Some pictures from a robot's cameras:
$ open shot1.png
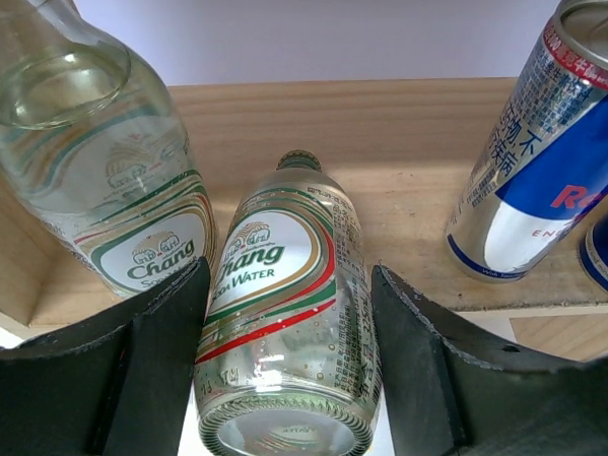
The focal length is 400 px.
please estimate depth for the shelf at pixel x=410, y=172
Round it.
Approximately 26 cm.
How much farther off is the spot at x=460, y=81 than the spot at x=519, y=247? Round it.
Approximately 14 cm.
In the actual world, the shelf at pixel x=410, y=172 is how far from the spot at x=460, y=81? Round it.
Approximately 12 cm.
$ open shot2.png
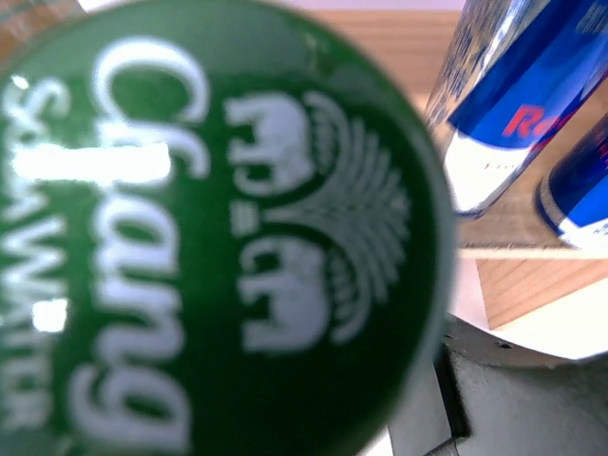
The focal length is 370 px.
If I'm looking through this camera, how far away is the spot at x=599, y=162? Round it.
Approximately 16 cm.
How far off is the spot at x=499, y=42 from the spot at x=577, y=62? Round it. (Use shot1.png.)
Approximately 25 cm.
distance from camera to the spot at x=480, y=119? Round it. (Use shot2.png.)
Approximately 14 cm.
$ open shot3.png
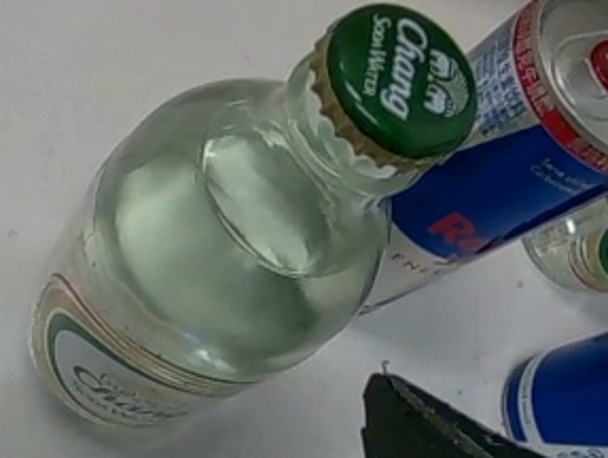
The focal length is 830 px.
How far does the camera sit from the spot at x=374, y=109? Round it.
Approximately 13 cm.
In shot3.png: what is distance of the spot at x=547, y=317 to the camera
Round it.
Approximately 36 cm.
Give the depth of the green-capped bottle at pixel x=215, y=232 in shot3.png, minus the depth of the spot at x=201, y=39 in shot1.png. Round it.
-17 cm.
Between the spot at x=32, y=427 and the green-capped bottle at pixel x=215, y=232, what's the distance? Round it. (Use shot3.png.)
Approximately 13 cm.
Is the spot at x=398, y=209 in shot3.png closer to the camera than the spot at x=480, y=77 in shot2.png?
No.
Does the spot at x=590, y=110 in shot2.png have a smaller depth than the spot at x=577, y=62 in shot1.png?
No.
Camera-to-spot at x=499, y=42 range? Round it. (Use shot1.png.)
Approximately 33 cm.
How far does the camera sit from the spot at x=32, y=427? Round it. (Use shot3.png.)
Approximately 24 cm.
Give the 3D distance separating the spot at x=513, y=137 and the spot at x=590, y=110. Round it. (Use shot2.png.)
Approximately 14 cm.
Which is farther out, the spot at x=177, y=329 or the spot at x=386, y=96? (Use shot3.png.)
The spot at x=177, y=329.
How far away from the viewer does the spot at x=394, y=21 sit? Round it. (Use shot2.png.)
Approximately 29 cm.
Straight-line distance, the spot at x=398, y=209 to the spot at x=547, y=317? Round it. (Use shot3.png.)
Approximately 14 cm.
